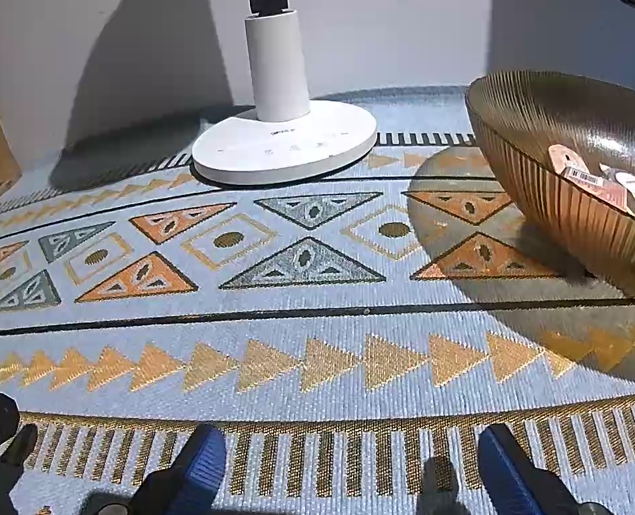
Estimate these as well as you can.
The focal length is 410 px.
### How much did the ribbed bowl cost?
Can't tell from the photo.

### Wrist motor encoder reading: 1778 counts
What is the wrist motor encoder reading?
The wrist motor encoder reads 1778 counts.

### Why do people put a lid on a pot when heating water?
A lid keeps the heat in, so the water boils sooner.

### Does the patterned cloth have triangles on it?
Yes, it has triangles on it.

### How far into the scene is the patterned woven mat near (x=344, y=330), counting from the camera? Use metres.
0.180

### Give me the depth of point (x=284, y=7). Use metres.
0.302

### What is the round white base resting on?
The patterned cloth.

